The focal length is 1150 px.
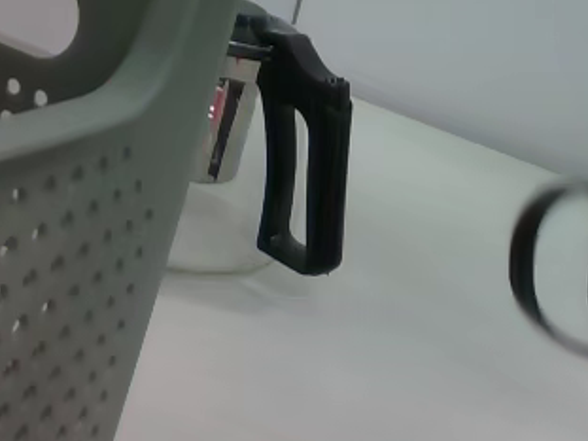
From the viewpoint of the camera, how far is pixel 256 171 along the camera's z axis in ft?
2.265

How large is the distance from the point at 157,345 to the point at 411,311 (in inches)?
5.73

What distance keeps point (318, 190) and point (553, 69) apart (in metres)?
0.424

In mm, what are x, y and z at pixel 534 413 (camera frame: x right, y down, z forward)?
(105, 85, 504)

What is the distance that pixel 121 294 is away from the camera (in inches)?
11.56

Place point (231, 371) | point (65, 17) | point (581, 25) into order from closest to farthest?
1. point (231, 371)
2. point (65, 17)
3. point (581, 25)

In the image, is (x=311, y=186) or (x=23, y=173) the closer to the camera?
(x=23, y=173)

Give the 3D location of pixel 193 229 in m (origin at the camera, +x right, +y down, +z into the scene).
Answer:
(-0.050, 0.005, 0.586)

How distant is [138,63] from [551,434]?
1.019 feet

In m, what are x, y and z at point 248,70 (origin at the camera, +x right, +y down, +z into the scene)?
(-0.020, -0.067, 0.517)

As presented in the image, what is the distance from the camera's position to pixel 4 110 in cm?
36.0

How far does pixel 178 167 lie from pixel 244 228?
12.13 inches

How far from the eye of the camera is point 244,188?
65.8 cm

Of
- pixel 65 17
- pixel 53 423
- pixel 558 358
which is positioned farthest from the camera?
pixel 65 17

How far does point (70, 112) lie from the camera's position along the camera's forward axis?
225 millimetres

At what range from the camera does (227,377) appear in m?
0.468

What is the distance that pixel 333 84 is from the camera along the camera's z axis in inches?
19.64

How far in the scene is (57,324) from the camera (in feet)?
0.865

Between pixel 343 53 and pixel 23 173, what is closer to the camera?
pixel 23 173

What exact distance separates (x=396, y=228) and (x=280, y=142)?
0.555 ft

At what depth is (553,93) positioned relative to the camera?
34.63 inches

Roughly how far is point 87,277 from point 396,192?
0.474m

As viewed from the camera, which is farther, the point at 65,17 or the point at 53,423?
the point at 65,17
